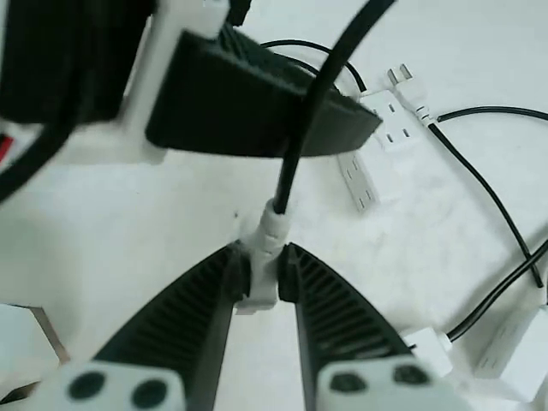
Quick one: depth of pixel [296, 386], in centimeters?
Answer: 23
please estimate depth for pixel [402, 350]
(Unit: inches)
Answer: 3
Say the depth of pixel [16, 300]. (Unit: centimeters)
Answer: 25
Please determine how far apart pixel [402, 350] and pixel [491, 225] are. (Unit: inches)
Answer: 9
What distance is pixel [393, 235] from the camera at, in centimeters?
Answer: 27
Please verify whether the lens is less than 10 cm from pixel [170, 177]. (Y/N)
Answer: N.
